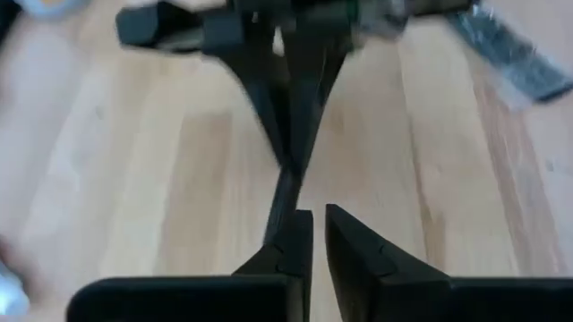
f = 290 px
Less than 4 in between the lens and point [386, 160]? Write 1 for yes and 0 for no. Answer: 0
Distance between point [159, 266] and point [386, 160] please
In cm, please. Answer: 17.6 cm
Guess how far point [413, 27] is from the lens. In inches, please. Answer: 9.3 in
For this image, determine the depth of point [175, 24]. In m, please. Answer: 0.155 m
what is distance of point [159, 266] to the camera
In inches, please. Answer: 8.1 in
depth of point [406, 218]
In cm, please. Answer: 18.1 cm
